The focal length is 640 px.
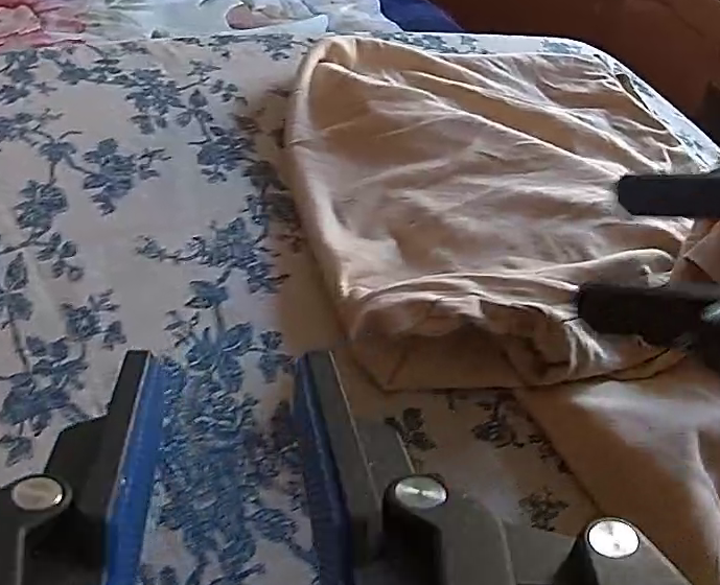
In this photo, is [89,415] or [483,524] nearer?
[483,524]

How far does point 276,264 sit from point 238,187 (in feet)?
0.17

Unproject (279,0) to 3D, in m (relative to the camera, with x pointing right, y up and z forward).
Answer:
(-0.141, 0.559, 1.136)

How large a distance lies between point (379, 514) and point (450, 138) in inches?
10.65

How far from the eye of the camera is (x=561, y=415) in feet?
0.76

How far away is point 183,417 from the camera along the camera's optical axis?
0.679 ft

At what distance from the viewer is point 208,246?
0.863 ft

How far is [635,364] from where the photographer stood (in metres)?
0.25

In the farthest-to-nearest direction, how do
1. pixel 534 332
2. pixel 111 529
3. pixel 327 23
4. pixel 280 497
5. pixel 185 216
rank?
pixel 327 23 → pixel 185 216 → pixel 534 332 → pixel 280 497 → pixel 111 529

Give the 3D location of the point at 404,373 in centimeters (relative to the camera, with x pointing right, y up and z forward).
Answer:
(1.7, -3.0, 23.5)

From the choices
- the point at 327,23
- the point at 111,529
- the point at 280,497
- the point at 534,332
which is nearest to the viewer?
the point at 111,529

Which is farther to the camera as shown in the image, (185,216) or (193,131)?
(193,131)

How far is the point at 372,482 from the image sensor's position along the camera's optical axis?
8.6 cm

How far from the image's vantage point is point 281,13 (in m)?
1.10

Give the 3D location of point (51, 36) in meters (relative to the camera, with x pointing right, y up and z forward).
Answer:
(-0.488, 0.410, 0.885)

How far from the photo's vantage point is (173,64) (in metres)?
0.36

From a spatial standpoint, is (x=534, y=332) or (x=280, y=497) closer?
(x=280, y=497)

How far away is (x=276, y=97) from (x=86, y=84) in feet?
0.36

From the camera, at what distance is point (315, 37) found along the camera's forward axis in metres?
0.42

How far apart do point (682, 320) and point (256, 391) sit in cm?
14.4

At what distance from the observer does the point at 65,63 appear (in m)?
0.34

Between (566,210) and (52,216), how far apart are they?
241 mm

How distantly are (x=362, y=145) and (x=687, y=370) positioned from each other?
190 millimetres
